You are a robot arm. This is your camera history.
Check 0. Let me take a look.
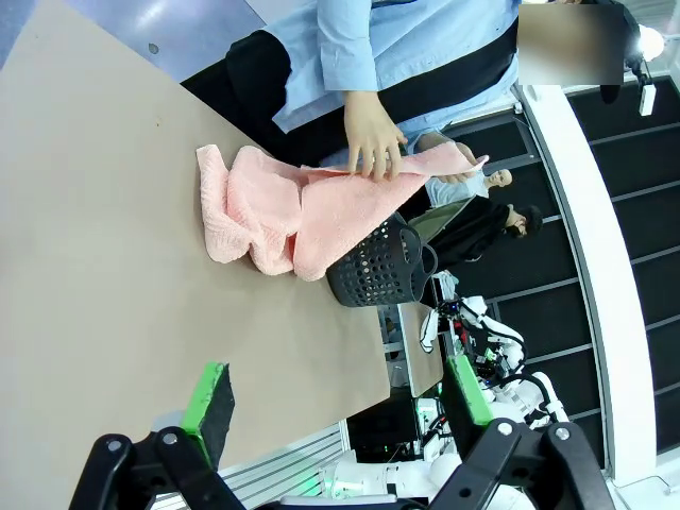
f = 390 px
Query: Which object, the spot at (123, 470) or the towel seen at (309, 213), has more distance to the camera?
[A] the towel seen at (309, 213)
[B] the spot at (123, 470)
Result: A
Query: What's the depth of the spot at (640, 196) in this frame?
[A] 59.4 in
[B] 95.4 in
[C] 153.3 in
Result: C
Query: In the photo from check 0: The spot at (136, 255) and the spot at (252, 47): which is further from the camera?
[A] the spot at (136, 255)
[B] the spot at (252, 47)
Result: B
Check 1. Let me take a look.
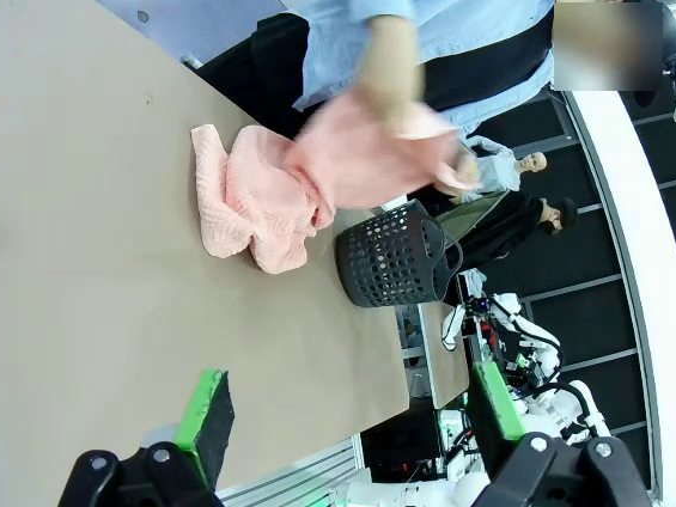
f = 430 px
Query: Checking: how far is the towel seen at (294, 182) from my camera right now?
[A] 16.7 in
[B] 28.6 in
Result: B
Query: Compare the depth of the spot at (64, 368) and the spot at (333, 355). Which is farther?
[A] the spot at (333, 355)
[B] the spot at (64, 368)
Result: A
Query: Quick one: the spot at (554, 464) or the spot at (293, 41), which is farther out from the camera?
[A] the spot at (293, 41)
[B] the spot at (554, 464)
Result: A
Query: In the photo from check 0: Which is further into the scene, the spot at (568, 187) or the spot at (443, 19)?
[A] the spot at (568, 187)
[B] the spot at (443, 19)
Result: A
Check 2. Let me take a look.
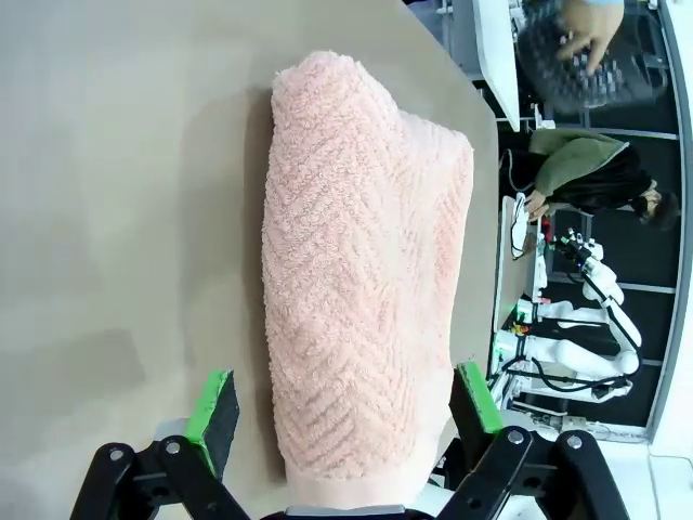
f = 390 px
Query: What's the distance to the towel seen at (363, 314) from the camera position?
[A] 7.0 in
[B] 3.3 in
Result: A
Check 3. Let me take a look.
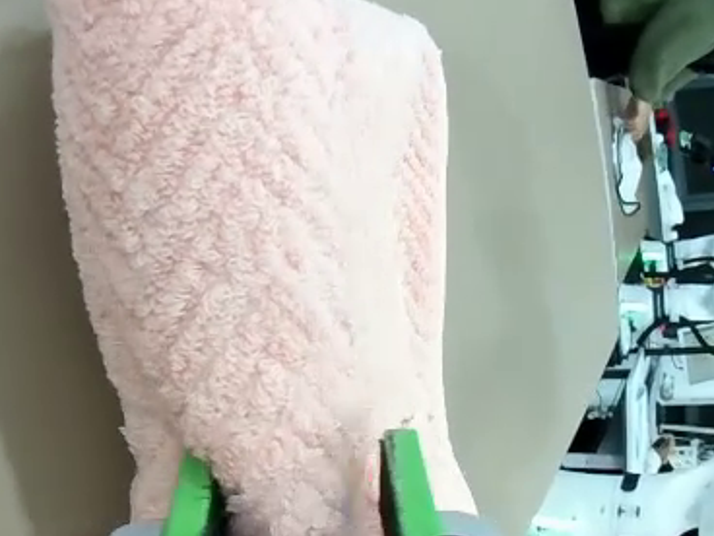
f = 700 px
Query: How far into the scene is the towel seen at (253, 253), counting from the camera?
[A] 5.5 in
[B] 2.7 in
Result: A
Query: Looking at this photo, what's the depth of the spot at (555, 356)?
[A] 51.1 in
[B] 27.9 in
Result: B
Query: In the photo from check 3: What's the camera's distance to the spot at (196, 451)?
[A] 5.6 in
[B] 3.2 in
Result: A
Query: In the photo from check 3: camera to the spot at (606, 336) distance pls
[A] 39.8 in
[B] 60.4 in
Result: A
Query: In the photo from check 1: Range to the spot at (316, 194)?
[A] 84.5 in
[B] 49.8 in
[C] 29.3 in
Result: C
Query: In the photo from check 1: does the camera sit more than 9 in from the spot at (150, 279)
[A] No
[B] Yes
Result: B
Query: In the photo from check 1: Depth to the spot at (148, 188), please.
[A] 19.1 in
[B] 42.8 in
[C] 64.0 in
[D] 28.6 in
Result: A
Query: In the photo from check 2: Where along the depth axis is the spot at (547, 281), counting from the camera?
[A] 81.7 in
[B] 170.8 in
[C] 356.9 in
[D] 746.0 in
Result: B
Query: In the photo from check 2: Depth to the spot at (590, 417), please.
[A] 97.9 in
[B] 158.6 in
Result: B
